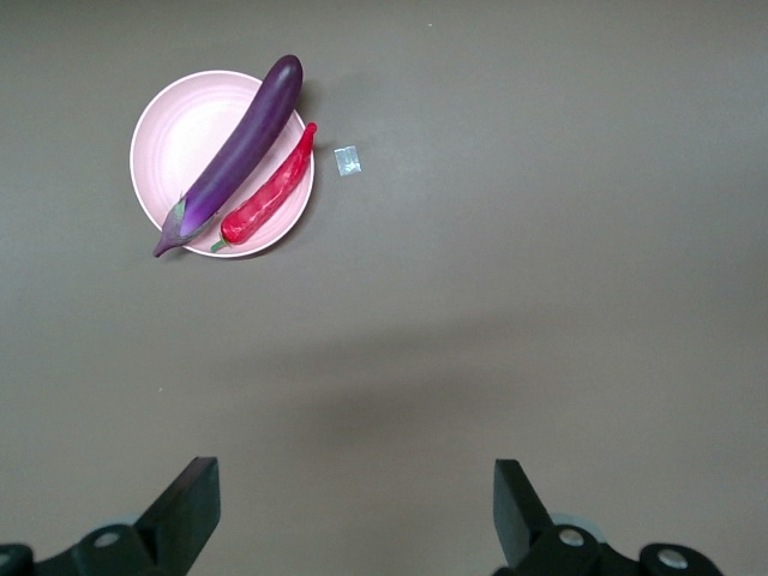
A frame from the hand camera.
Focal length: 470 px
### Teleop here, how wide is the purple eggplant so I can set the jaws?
Around 3.6 centimetres.

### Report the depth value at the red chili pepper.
Around 50.4 centimetres.

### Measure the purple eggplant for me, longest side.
Around 23.2 centimetres.

